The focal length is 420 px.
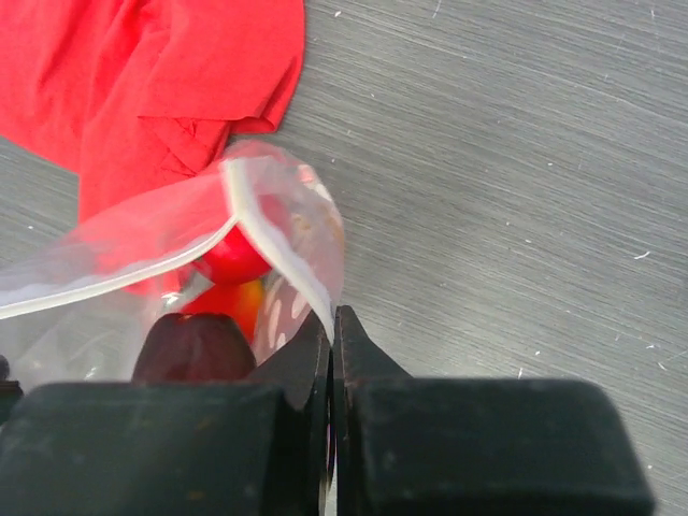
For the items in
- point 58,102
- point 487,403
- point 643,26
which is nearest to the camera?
point 487,403

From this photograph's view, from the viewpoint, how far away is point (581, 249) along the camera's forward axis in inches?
13.22

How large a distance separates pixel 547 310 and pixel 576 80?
0.609 ft

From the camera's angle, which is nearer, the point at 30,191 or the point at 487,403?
the point at 487,403

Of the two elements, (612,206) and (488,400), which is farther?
(612,206)

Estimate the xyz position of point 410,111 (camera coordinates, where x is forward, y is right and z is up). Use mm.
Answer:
(348, 59, 125)

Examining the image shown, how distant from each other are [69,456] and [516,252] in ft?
1.156

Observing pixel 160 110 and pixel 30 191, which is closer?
pixel 160 110

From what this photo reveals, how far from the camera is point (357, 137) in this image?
13.91 inches

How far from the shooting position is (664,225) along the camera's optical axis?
0.329m

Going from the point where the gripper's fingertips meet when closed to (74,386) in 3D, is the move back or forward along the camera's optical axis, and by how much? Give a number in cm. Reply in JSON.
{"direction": "back", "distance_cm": 11.5}

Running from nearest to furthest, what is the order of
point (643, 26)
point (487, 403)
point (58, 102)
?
point (487, 403)
point (643, 26)
point (58, 102)

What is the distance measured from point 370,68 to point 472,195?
136mm

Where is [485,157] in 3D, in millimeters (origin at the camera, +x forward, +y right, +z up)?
(343, 120, 86)

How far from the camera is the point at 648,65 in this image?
0.328 meters

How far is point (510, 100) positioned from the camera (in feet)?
1.114

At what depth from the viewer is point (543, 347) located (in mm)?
340

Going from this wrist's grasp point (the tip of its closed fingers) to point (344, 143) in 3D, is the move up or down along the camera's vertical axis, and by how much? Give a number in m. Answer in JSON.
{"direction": "up", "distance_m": 0.118}

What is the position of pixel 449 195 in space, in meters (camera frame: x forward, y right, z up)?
(0.346, 0.092, 0.056)

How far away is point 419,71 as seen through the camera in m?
0.347

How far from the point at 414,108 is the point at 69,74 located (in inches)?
11.73

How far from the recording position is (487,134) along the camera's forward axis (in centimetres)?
34.2

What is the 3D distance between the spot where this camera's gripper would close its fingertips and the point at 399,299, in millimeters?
210

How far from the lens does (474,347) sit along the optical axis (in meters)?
0.346

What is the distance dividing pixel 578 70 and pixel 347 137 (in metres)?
0.192

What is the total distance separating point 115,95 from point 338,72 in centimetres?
18.6

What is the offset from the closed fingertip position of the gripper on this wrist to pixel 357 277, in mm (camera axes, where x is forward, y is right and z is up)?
(206, 18, 5)
